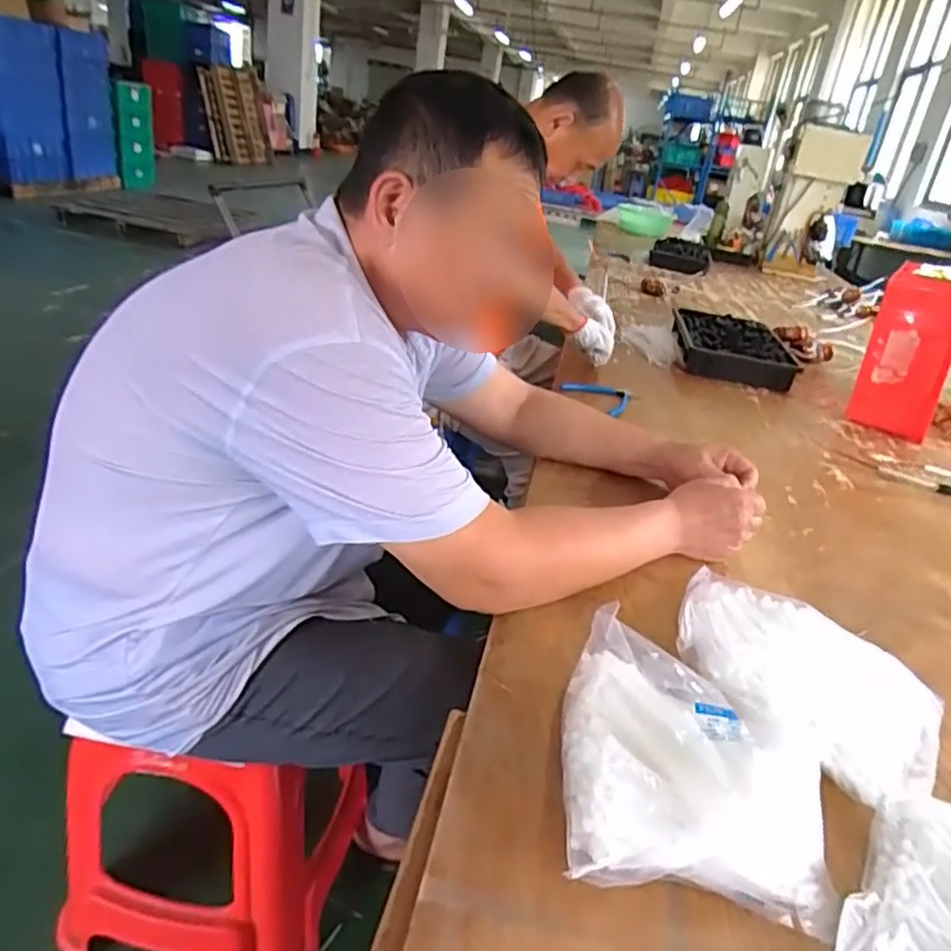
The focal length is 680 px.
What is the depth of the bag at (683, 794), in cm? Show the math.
Edges: (599, 609), (830, 942)
True size ≈ 29.9 cm
Size in the image = √((830 - 599)² + (942 - 609)²) = 405 px
Distance = focal length · true size / size in the image = 680 · 29.9 / 405 = 50.2 cm
